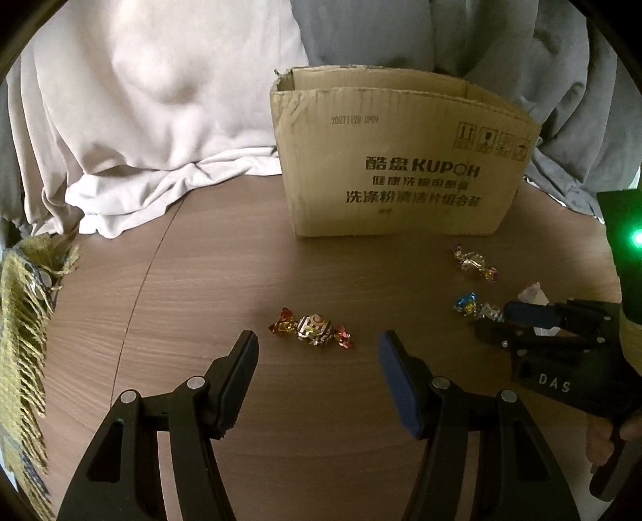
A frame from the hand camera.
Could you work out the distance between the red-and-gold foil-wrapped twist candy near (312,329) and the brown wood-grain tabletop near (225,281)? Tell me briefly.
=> Around 10.6 cm, point to point.
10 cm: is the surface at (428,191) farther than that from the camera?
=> yes
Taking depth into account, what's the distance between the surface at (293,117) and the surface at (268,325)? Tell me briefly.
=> Looks like 16.0 cm.
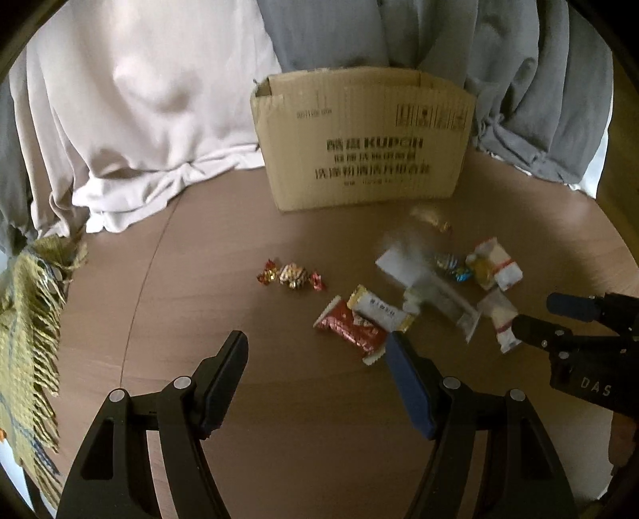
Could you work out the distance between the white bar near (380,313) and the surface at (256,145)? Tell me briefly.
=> Around 35.5 cm, point to point.
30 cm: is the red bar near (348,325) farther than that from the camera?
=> no
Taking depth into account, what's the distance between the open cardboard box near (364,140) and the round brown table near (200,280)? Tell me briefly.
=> Looks like 22.8 cm.
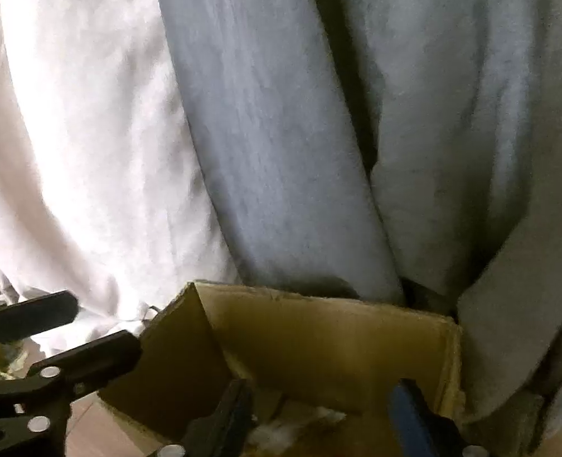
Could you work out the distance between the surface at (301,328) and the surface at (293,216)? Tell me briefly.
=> Around 9.6 cm, point to point.
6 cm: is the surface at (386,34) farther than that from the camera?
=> yes
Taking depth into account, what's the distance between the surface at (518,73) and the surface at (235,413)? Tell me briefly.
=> Looks like 26.3 cm.
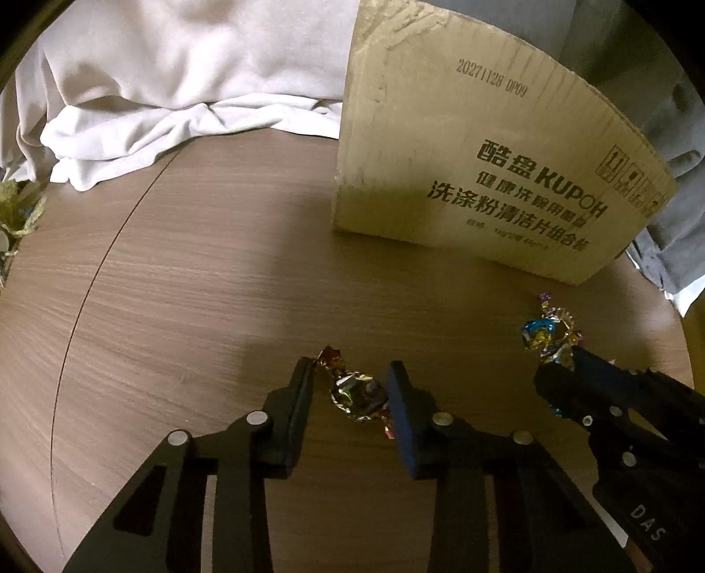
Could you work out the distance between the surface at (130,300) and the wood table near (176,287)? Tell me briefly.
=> Around 3.8 cm, point to point.
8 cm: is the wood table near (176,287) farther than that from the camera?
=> yes
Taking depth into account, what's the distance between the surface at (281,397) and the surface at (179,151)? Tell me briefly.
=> Looks like 28.3 cm.
